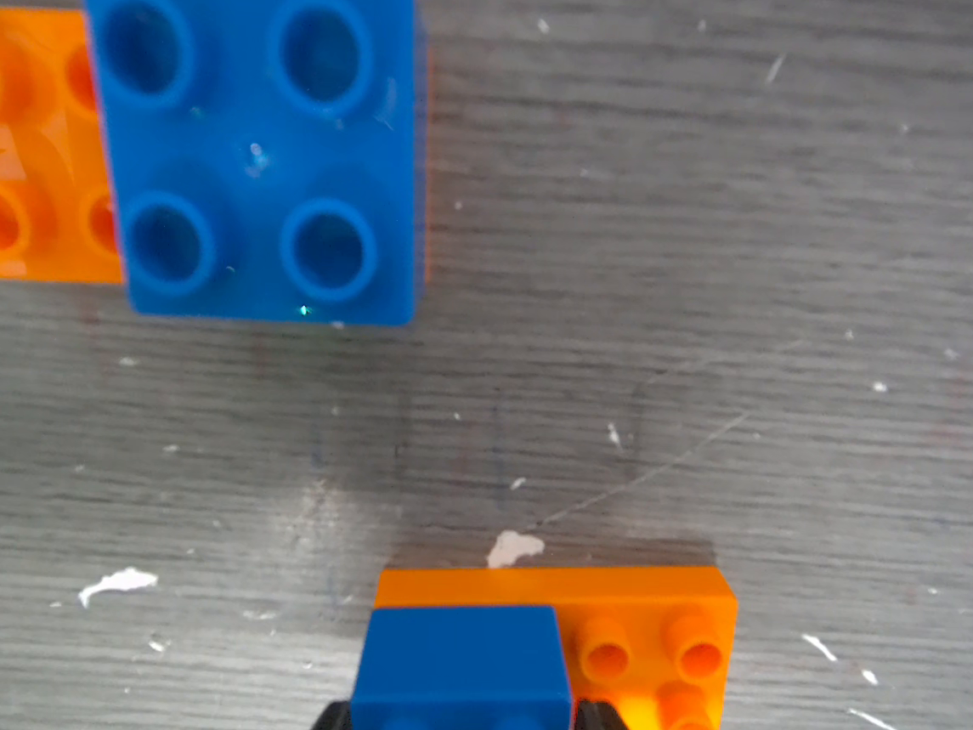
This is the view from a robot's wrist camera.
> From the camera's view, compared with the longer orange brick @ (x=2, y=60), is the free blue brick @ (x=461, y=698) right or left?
right
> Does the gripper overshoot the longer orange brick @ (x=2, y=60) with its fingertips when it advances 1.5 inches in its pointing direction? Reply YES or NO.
YES
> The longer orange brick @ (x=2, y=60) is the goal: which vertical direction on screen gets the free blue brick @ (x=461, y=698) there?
up
